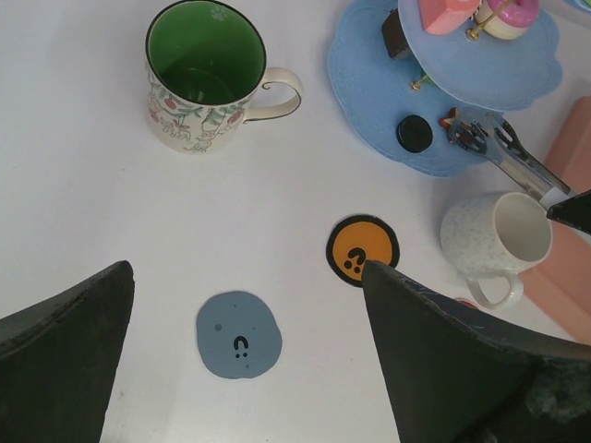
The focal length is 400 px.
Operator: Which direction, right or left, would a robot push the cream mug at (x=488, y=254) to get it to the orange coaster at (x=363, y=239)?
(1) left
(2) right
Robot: (1) left
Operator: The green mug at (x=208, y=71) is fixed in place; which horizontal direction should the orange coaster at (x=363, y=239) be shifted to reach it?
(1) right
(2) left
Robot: (2) left
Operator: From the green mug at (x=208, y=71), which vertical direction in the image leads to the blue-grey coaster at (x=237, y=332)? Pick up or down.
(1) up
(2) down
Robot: (2) down
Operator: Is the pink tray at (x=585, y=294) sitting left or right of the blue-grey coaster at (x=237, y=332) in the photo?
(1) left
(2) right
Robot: (2) right
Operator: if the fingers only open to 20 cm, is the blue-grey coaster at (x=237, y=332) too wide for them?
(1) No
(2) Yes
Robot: (1) No
